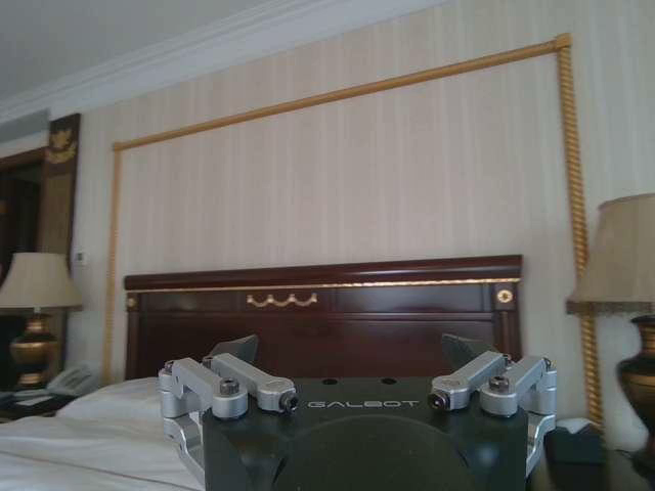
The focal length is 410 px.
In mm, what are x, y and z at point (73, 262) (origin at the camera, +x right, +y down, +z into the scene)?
(-1619, 73, 2540)

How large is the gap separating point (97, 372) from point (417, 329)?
183.1cm

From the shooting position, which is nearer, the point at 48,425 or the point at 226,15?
the point at 48,425

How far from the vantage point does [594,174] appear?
139.7cm

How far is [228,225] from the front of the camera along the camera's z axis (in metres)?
2.026

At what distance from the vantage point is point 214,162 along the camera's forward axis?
6.889ft

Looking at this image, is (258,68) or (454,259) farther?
(258,68)

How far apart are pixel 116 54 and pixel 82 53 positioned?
19.2 centimetres

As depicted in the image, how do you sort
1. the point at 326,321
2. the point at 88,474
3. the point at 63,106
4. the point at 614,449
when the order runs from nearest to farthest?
the point at 88,474 < the point at 614,449 < the point at 326,321 < the point at 63,106

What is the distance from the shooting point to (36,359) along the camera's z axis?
87.29 inches

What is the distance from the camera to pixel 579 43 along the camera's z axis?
4.784ft

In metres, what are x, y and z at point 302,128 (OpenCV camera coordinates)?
(-0.122, -0.574, 1.887)

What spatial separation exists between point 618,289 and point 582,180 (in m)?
0.439

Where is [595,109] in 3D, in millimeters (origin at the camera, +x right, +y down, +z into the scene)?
(944, -499, 1414)

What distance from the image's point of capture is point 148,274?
2.150 m

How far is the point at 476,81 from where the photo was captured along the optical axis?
158.3 cm

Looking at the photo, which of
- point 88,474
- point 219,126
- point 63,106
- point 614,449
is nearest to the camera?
point 88,474

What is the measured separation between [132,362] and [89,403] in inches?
21.29

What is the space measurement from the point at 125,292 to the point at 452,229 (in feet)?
6.053

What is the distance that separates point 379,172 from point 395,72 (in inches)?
17.66

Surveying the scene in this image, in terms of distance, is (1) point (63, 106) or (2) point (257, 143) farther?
(1) point (63, 106)

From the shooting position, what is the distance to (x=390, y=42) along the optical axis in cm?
175.4

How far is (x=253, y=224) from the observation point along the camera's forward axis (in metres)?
1.959
